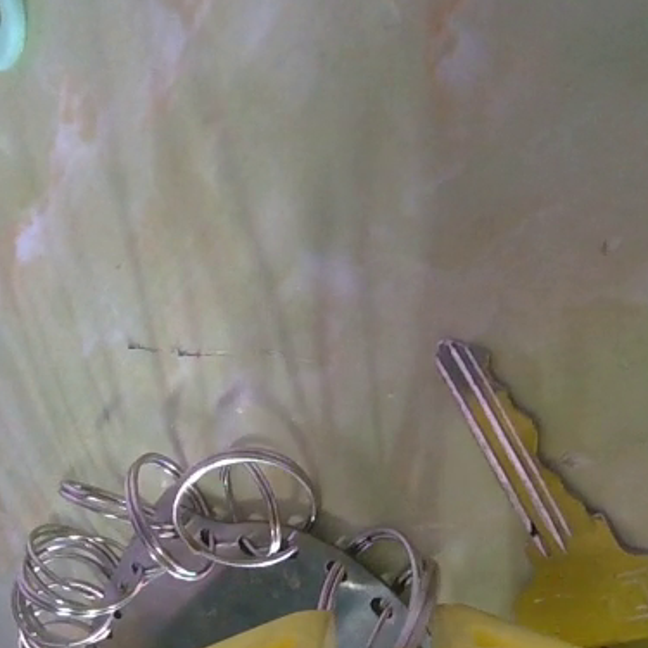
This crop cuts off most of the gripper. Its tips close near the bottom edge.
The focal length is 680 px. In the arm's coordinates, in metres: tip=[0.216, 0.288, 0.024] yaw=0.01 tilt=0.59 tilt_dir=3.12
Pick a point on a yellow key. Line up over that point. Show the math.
Yellow key: pixel (583, 559)
Where the gripper would land: (426, 590)
Error right in the picture: about 0.022 m
Error up in the picture: about 0.015 m
Picture right, in the arm's axes = (cos(yaw), sin(yaw)) = (cos(0.01), sin(0.01)) = (1.000, 0.010)
Picture up, in the arm's axes = (-sin(yaw), cos(yaw)) = (-0.010, 1.000)
Move = error right * picture right + error up * picture up = 0.022 * (1.000, 0.010) + 0.015 * (-0.010, 1.000) = (0.022, 0.015) m
Goal = tip + move = (0.216, 0.288) + (0.022, 0.015) = (0.238, 0.303) m
Length of the move = sqrt(0.022^2 + 0.015^2) = 0.027 m
Lined up before the move (within 0.02 m)? 0.027 >= 0.02, so no
